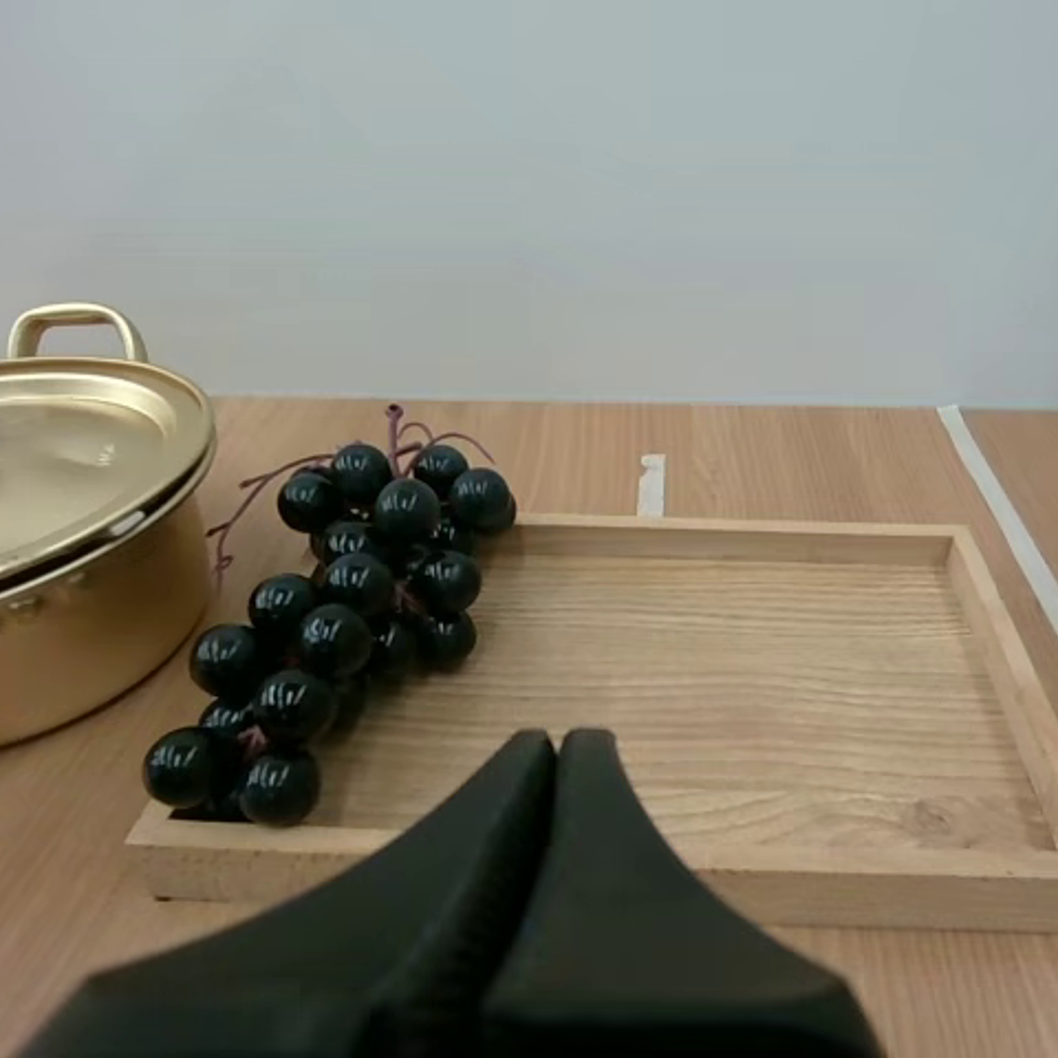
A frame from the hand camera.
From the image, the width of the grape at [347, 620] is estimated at 0.020 metres.
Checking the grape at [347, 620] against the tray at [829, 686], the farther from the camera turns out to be the tray.
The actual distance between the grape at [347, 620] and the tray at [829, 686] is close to 0.157 metres.
